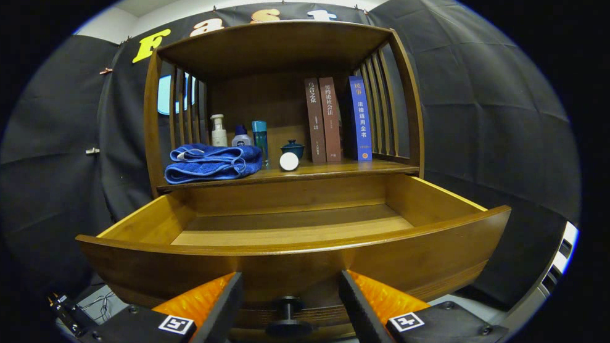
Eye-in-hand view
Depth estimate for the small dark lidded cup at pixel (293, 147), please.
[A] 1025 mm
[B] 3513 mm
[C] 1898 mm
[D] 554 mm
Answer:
D
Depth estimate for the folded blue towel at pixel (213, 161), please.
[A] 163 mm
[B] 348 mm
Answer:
B
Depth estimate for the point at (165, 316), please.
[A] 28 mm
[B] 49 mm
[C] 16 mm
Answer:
B
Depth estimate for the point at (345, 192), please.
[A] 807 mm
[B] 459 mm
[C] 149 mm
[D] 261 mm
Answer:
B
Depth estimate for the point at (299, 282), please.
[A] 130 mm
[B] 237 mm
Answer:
A
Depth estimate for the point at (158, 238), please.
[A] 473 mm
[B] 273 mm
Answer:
B
